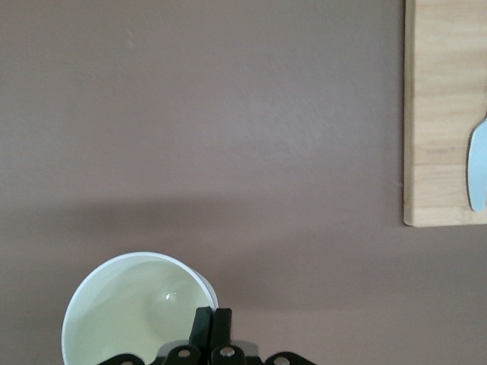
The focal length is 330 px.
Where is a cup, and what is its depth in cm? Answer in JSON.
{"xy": [134, 306], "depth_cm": 20.9}
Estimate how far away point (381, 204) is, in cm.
29.8
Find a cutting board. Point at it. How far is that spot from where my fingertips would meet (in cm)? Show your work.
Where the fingertips would meet: pixel (213, 325), depth: about 16.4 cm
Cutting board: pixel (453, 36), depth: about 27.3 cm
Ahead = object depth - fingertip depth = 27.3 - 16.4 = 10.9 cm
Right of the fingertips: about 19.3 cm
Down from the fingertips: about -20.2 cm
Total distance = sqrt(ahead^2 + right^2 + down^2) = sqrt(10.9^2 + 19.3^2 + (-20.2)^2) = 30.0 cm
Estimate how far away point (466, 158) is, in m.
0.282
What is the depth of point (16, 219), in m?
0.291
